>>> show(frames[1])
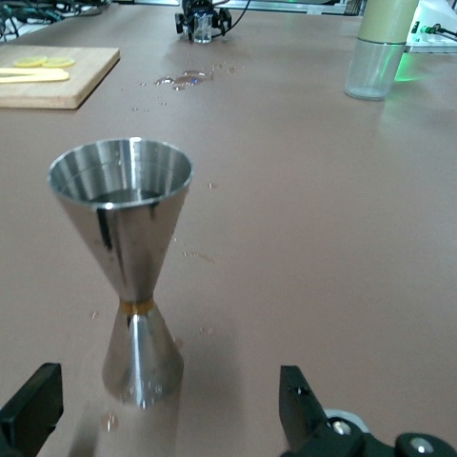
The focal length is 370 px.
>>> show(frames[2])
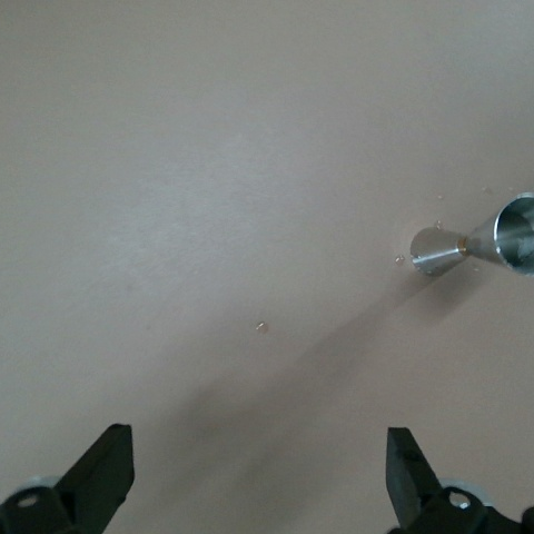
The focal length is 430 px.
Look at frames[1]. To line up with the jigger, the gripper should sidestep left.
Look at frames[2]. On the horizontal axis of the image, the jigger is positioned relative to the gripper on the right.
